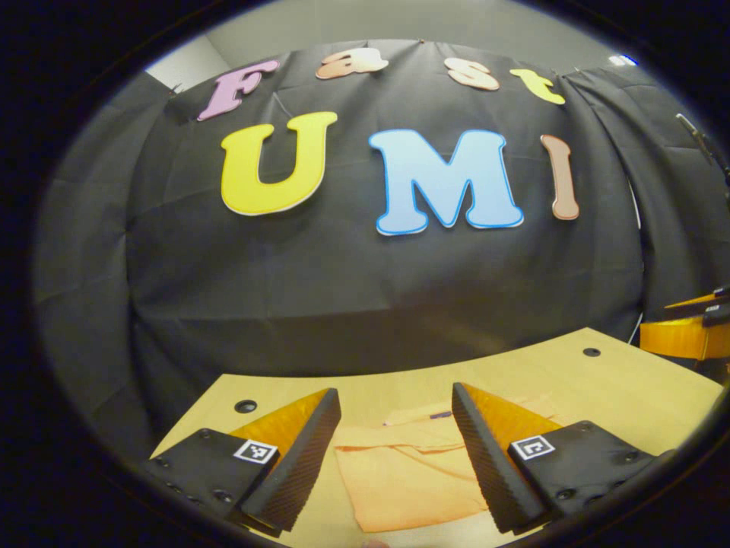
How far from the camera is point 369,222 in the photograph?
57.0cm

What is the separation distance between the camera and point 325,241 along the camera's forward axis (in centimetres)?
57.9

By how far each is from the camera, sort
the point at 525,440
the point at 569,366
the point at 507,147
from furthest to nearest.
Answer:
the point at 507,147
the point at 569,366
the point at 525,440

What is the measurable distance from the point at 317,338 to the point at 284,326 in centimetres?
9.4

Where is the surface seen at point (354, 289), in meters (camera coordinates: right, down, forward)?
(-0.025, 0.042, 0.576)

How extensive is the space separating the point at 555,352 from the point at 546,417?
30.2 centimetres

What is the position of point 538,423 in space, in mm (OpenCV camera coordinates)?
(73, 75, 65)

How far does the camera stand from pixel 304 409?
0.109m

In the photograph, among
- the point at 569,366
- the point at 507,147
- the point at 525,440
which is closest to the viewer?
the point at 525,440

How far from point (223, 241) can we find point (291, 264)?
22.2cm

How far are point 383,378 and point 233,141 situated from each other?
34.99 inches

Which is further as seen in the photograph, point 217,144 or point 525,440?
point 217,144

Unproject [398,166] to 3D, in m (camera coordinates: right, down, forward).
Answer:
(0.076, -0.309, 0.555)

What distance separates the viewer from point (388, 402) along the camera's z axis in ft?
1.487

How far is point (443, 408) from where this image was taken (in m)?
0.389

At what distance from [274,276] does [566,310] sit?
0.892 meters

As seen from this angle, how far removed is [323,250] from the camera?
1.905 feet

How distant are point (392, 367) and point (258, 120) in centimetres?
94.2

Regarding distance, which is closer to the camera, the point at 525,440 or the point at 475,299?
the point at 525,440

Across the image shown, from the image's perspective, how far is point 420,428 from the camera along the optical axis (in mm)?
341

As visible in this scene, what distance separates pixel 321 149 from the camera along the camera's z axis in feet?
1.897

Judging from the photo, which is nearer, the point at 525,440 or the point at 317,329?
the point at 525,440

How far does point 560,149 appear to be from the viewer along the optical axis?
51.9cm
